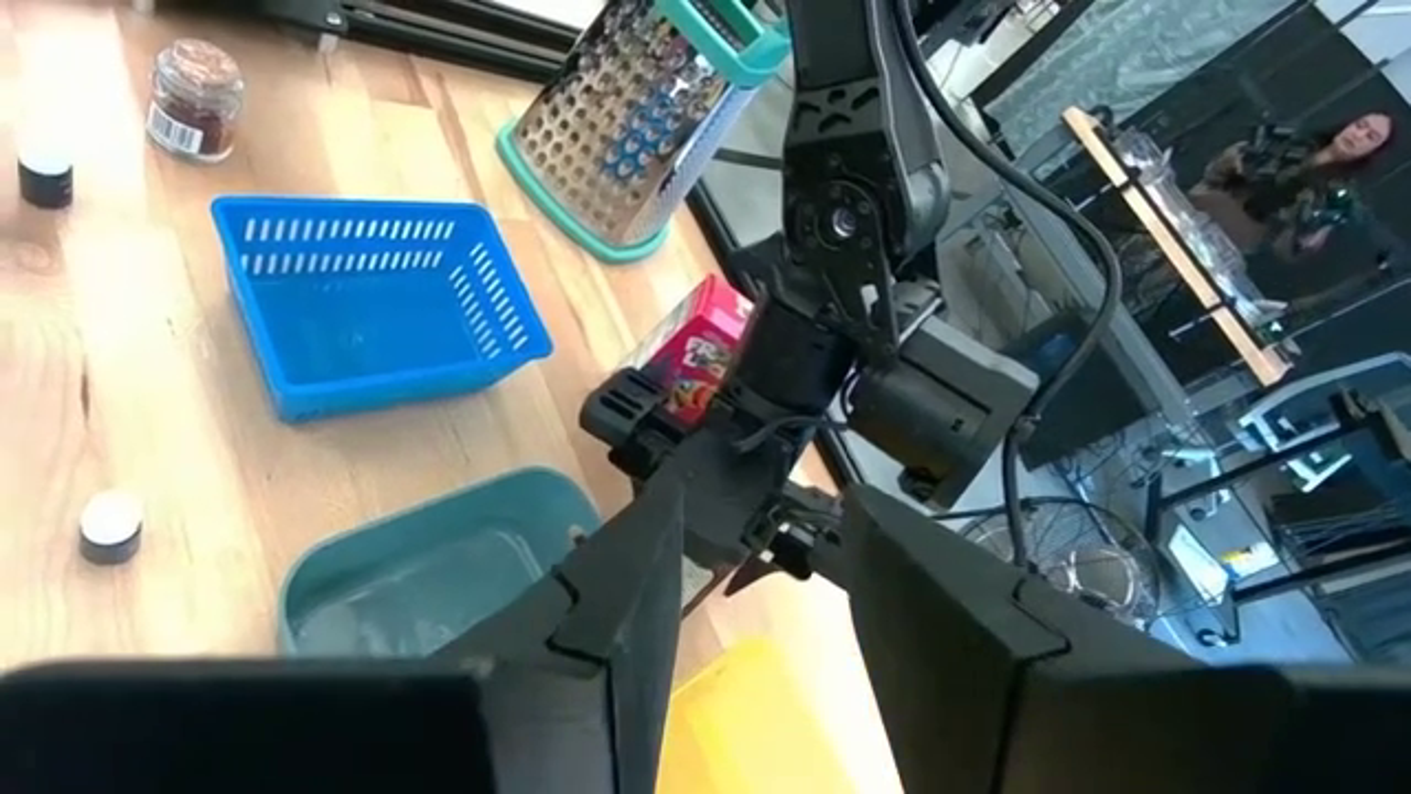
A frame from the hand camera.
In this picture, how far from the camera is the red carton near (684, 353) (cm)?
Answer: 44.2 cm
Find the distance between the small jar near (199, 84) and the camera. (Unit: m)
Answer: 0.380 m
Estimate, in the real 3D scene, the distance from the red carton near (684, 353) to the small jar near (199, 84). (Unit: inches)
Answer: 11.8 in
